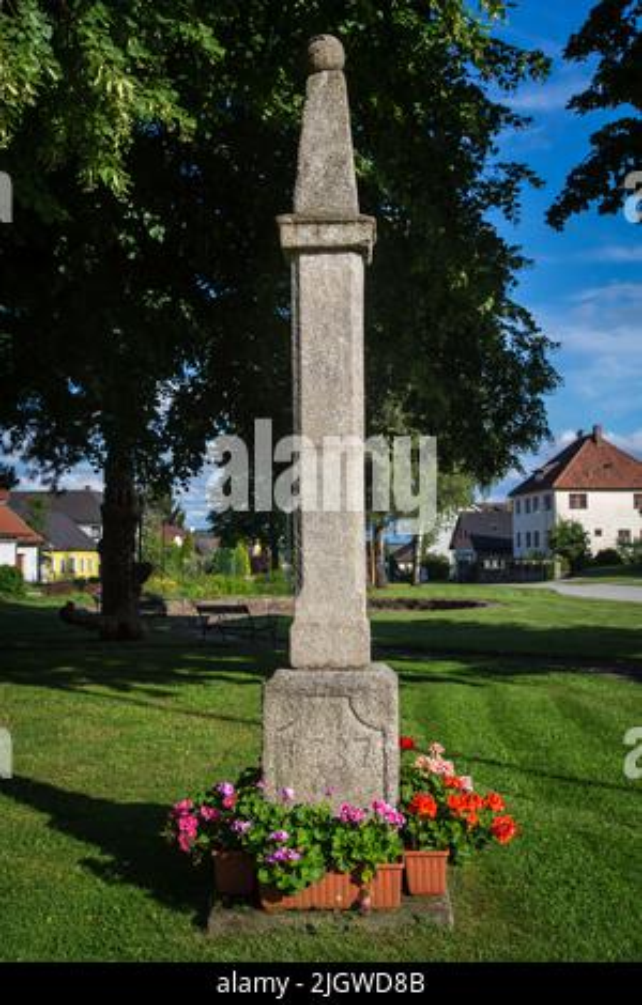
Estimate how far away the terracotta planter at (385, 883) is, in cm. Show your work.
Endpoints: (385, 864), (385, 910)
Real span ≈ 25.7 cm
Apparent span = 910 - 864 = 46 px
Focal length ≈ 960 px
Depth = focal length * real span / apparent span = 960 * 25.7 / 46 = 536.3 cm
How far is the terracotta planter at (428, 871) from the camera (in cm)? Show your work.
Endpoints: (425, 851), (425, 897)
Real span ≈ 27.0 cm
Apparent span = 897 - 851 = 46 px
Depth = focal length * real span / apparent span = 960 * 27.0 / 46 = 563.5 cm
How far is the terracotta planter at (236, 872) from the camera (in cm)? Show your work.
Endpoints: (234, 851), (234, 899)
Real span ≈ 27.5 cm
Apparent span = 899 - 851 = 48 px
Depth = focal length * real span / apparent span = 960 * 27.5 / 48 = 550.0 cm
